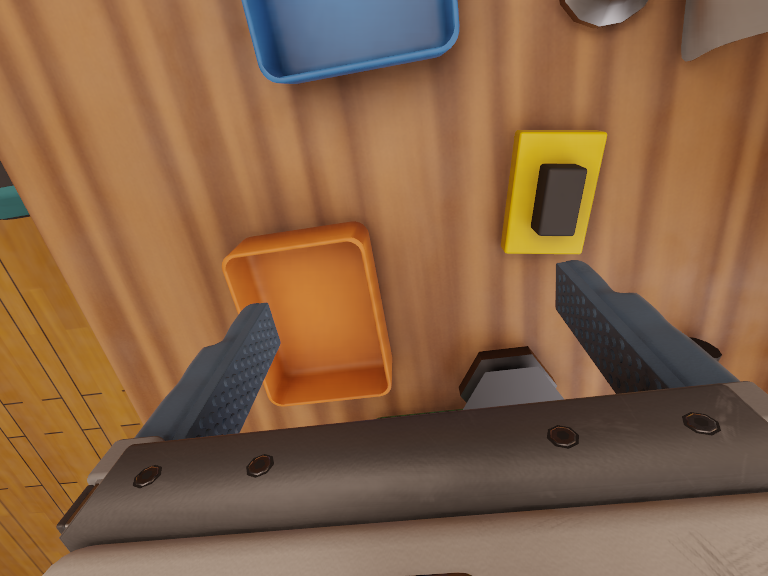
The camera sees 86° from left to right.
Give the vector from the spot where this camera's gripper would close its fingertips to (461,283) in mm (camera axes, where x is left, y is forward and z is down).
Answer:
(-45, 132, -10)

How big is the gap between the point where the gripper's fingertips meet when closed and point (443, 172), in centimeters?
13.0

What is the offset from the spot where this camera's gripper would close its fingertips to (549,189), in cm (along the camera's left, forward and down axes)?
(-8.4, 7.2, -6.3)

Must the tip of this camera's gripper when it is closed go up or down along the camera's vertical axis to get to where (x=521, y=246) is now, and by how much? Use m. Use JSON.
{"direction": "up", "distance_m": 0.033}

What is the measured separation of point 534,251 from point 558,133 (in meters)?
0.072

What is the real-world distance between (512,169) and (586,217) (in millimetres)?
55

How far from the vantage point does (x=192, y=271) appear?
0.980 ft

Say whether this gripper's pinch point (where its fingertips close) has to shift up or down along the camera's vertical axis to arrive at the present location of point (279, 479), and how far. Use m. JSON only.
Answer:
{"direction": "down", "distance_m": 0.025}

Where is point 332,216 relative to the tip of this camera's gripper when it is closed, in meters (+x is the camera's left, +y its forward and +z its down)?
(0.045, 0.114, -0.055)

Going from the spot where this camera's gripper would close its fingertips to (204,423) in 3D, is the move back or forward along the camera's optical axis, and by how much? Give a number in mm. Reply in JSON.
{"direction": "back", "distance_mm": 55}

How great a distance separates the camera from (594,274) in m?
0.139

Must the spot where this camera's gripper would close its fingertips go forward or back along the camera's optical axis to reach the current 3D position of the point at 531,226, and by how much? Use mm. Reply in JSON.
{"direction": "forward", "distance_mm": 96}

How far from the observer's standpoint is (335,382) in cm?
31.3

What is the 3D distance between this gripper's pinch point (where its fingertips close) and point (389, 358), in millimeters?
143

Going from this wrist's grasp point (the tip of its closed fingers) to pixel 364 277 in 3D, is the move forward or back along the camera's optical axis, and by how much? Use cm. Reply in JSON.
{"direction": "forward", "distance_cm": 12.9}

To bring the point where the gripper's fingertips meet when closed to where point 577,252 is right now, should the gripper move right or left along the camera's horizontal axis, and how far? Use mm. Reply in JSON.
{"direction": "right", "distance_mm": 115}

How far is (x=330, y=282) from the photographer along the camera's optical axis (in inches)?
11.63

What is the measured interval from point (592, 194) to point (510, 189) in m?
0.049

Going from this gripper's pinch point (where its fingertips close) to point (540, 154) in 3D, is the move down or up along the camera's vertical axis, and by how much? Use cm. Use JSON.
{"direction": "up", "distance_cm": 8.5}

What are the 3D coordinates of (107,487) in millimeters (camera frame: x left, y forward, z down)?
(48, 72, 35)
